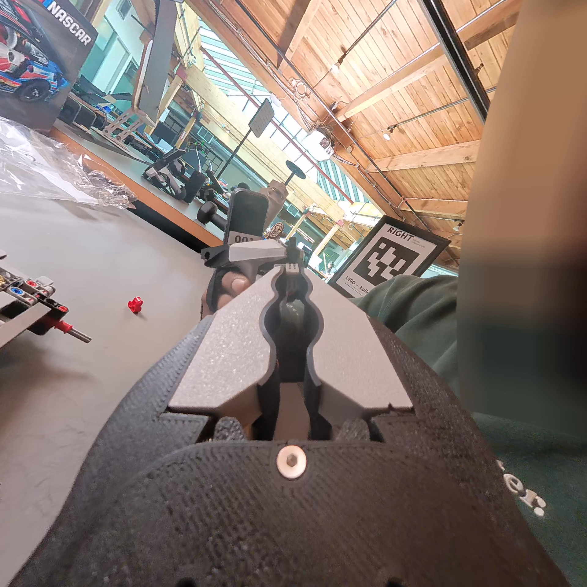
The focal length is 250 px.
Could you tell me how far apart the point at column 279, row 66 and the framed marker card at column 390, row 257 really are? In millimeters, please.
Approximately 5290mm.

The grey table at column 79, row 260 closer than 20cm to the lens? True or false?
False.

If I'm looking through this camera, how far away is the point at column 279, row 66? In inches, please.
I'd say 170.5in.

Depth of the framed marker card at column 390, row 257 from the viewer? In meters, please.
Depth: 0.781m.

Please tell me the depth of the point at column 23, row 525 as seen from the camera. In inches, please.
Its depth is about 4.3in.

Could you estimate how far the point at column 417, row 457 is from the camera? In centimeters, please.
That's 5.4cm.

